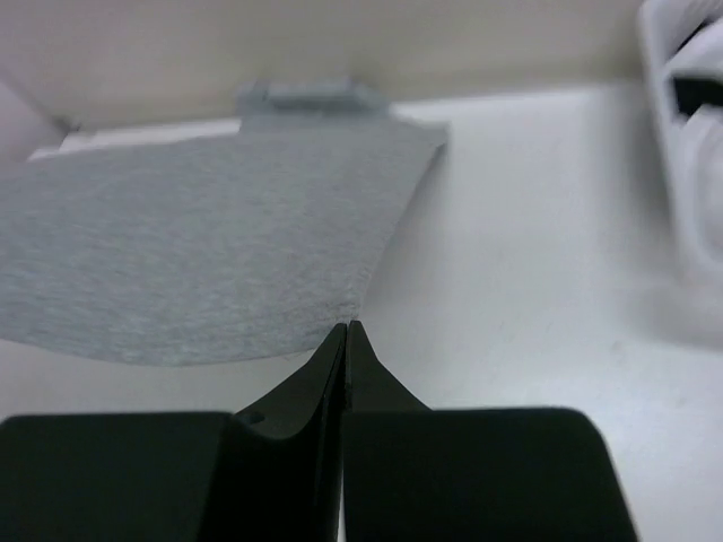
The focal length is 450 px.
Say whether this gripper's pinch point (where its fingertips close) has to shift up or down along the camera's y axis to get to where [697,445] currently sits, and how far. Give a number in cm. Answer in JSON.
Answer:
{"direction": "down", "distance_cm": 12.5}

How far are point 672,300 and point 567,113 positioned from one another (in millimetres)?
279

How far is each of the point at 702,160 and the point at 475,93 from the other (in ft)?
0.983

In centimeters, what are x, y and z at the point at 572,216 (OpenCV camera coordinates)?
(23.7, -6.7, 50.2)

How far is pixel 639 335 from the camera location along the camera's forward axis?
0.424 metres

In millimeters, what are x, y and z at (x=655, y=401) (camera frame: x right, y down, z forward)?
(263, 114, 395)

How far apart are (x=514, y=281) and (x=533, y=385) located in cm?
11.3

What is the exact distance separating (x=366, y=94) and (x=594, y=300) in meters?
0.398

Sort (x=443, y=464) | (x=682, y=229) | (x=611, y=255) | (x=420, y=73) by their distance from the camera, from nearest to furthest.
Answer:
(x=443, y=464)
(x=682, y=229)
(x=611, y=255)
(x=420, y=73)

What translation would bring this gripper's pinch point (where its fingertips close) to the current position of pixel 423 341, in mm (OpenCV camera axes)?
(68, 52, 324)

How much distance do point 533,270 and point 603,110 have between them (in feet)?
0.832

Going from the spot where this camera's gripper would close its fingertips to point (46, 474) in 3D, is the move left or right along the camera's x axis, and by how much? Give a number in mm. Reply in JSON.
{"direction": "left", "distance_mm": 18}

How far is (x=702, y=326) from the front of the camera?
0.414 meters

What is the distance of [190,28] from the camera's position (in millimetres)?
573

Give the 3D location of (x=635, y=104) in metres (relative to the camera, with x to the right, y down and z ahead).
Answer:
(0.343, -0.215, 0.554)

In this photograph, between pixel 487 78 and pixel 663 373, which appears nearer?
pixel 663 373

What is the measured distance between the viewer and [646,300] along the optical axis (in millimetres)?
438

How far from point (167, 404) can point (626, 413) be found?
46.8cm

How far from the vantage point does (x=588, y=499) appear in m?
0.030

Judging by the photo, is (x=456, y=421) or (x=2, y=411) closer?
(x=456, y=421)

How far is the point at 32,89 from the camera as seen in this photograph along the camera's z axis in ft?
2.353

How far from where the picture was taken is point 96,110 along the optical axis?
73.7 centimetres

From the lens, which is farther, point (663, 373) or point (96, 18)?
point (96, 18)

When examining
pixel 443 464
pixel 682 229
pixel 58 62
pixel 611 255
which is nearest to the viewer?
pixel 443 464

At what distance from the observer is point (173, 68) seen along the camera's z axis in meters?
0.635

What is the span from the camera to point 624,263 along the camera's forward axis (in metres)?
0.461

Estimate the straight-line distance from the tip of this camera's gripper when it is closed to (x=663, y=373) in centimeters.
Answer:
38.6
